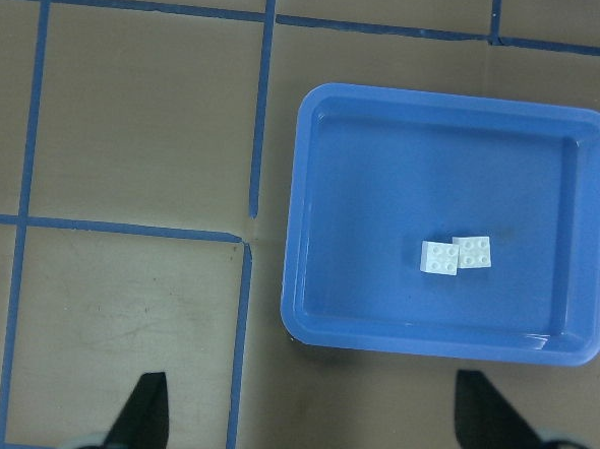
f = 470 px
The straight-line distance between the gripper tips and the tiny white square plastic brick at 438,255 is 14.2 inches.
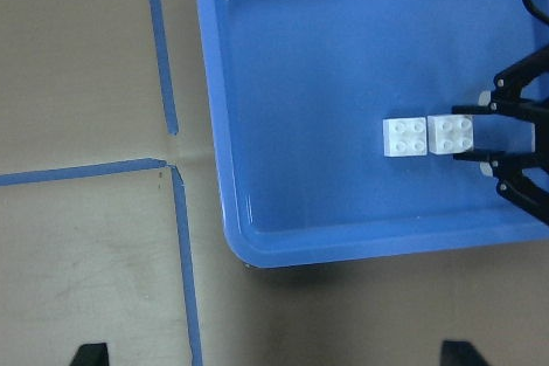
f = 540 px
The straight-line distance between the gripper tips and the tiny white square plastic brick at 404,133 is 13.5 inches.
